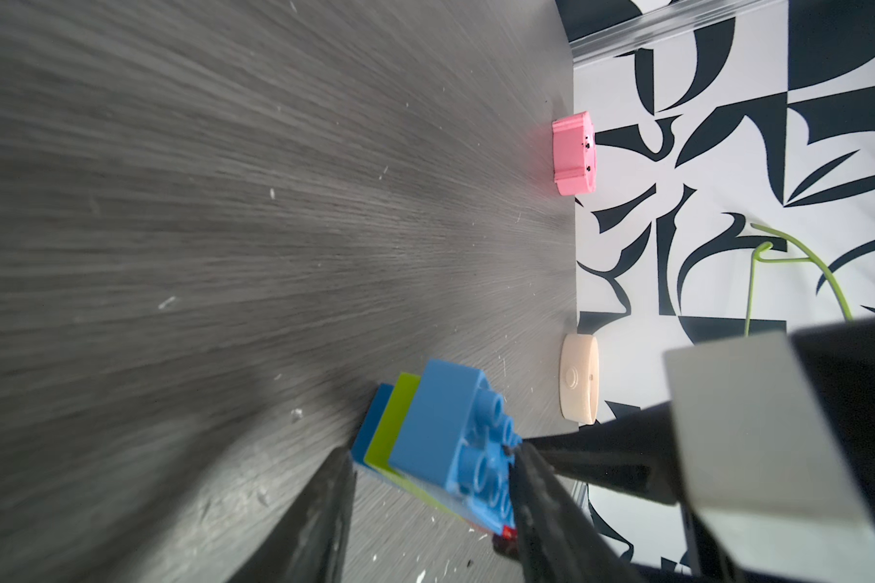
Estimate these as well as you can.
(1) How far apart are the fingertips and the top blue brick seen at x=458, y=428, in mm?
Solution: approx 22 millimeters
